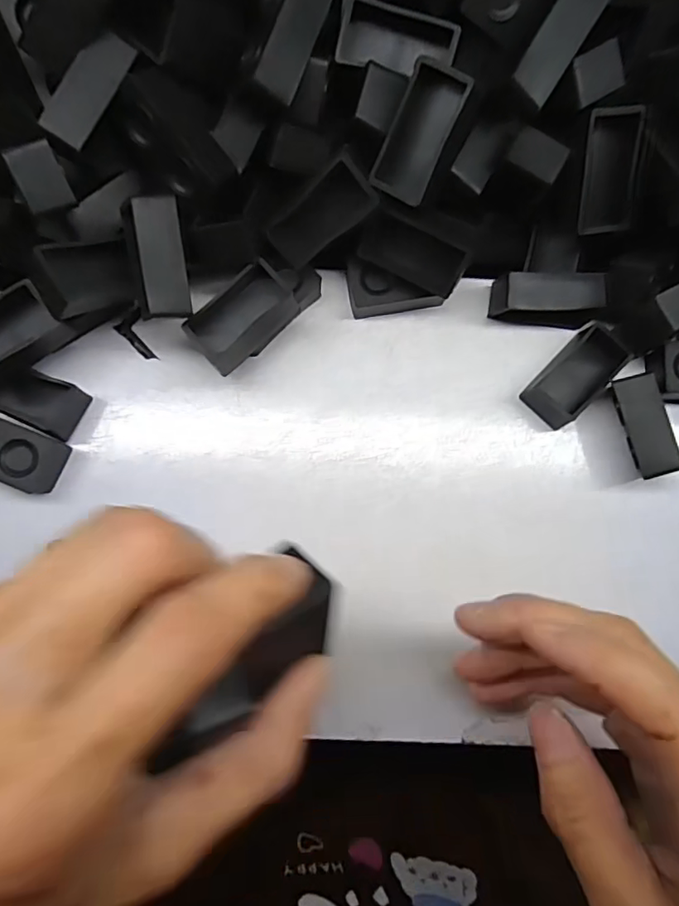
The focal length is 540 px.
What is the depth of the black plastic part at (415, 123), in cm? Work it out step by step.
Edges: (448, 67), (391, 198)
True size ≈ 5.0 cm
Size in pixels = √((448 - 391)² + (198 - 67)²) = 143 px
Depth = focal length · true size / size in pixels = 540 · 5.0 / 143 = 18.9 cm
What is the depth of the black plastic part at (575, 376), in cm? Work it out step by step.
Edges: (616, 334), (538, 417)
True size ≈ 4.9 cm
Size in pixels = √((616 - 538)² + (417 - 334)²) = 114 px
Depth = focal length · true size / size in pixels = 540 · 4.9 / 114 = 23.2 cm
